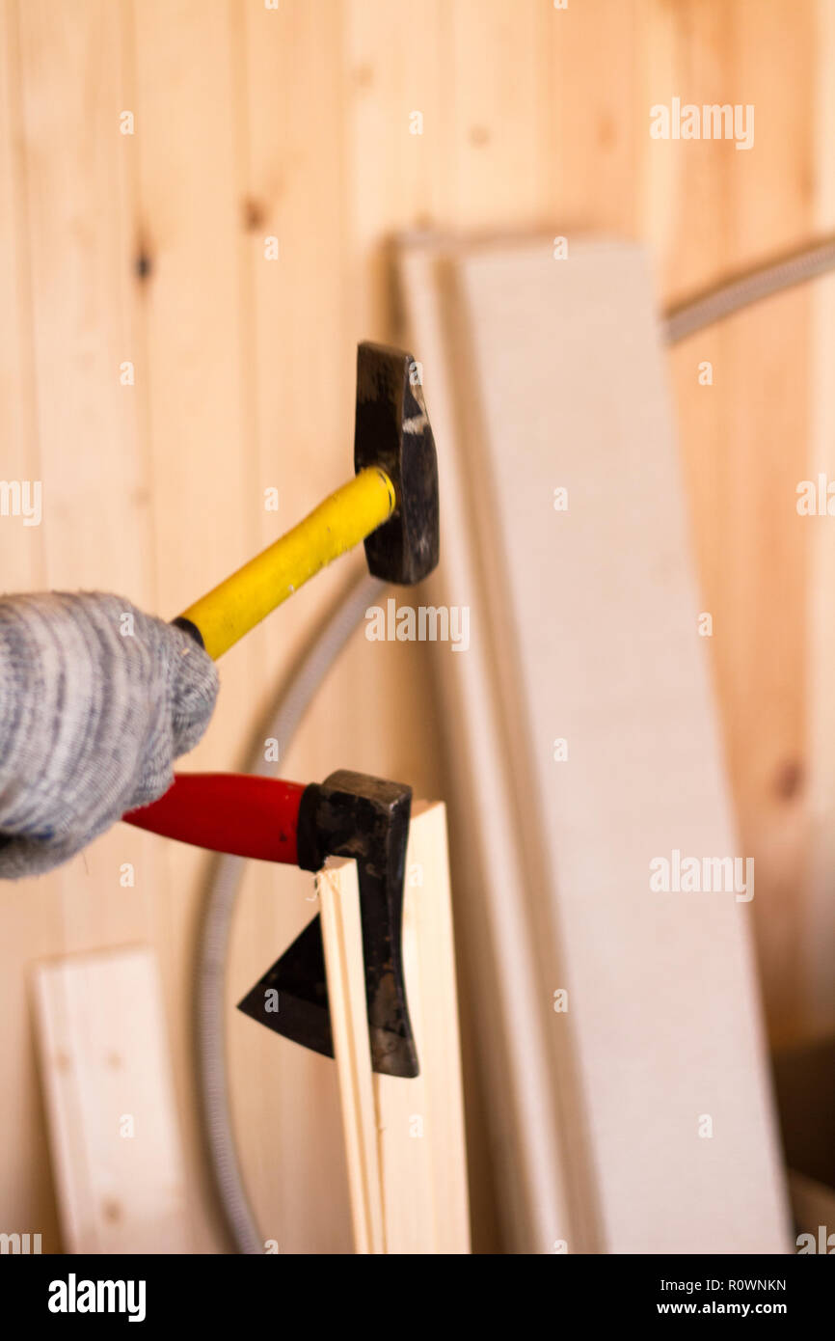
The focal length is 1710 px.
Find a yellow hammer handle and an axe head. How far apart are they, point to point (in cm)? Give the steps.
Yellow hammer handle: pixel (292, 560), depth ≈ 78.6 cm
Axe head: pixel (381, 901), depth ≈ 81.7 cm
Offset in the image plane ≈ 16.7 cm
Depth offset = 81.7 - 78.6 = 3.1 cm
Straight-line distance = sqrt(offset in the image plane^2 + depth offset^2) = sqrt(16.7^2 + 3.1^2) = 17.0 cm
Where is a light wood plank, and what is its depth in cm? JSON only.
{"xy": [399, 1107], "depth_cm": 85.5}
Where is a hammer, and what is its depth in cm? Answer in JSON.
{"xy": [347, 512], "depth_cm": 80.9}
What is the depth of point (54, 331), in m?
1.19
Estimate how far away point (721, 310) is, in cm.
140.2
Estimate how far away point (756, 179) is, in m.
1.44
